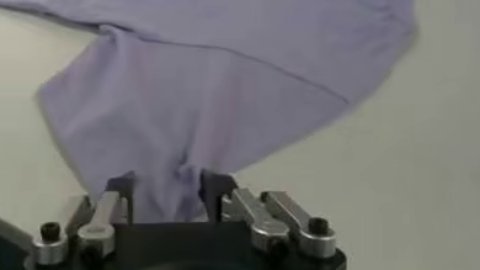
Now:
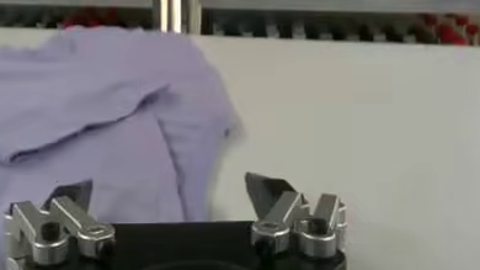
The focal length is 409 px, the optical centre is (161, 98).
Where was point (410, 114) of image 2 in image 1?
out of view
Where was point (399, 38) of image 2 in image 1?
out of view
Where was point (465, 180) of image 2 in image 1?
out of view
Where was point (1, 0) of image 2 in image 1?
out of view
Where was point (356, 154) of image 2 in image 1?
out of view
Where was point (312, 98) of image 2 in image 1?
out of view
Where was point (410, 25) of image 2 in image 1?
out of view
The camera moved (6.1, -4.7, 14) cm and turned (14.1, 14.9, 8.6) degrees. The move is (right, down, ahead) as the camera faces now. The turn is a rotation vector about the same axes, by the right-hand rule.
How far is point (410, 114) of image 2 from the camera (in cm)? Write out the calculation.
Match in image 1: out of view, so can't triangulate
Depth by eye: about 32.5 cm
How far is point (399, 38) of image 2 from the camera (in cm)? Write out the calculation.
Match in image 1: out of view, so can't triangulate
Depth by eye: about 107.2 cm
